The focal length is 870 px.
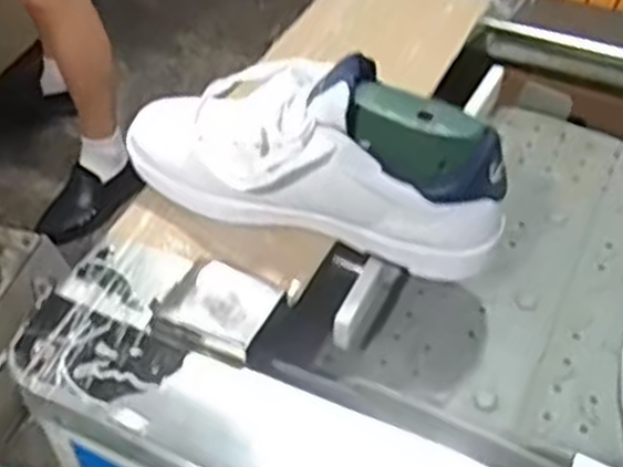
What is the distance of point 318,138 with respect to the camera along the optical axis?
56.8cm

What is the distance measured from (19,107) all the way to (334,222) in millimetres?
1424

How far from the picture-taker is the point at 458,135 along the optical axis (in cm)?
56.2

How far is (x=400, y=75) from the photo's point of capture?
78.1 centimetres

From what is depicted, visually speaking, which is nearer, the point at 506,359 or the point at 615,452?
the point at 615,452

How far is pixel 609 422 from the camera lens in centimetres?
59.4

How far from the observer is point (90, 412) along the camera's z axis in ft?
1.833

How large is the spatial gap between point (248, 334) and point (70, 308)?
0.132m

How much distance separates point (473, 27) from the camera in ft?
2.693

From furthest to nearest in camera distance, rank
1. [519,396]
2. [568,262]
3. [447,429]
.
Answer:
[568,262] > [519,396] > [447,429]

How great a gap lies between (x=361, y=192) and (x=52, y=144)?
1.404 meters

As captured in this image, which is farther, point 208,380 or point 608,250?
point 608,250

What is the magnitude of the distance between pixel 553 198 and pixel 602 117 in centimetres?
16.1

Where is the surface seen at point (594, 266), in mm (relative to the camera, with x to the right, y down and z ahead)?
(226, 26, 699)

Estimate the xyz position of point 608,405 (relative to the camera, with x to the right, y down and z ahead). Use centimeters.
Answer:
(20.4, 11.8, 60.3)

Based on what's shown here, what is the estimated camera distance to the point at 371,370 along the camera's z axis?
64.4 centimetres

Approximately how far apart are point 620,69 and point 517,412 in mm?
389

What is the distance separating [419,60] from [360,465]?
1.321 ft

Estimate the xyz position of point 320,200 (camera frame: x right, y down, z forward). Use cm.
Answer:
(0.6, -2.2, 59.6)

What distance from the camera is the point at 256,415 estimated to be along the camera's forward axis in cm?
56.0

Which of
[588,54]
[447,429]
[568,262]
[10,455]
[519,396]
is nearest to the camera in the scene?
[447,429]

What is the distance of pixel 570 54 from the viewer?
857mm
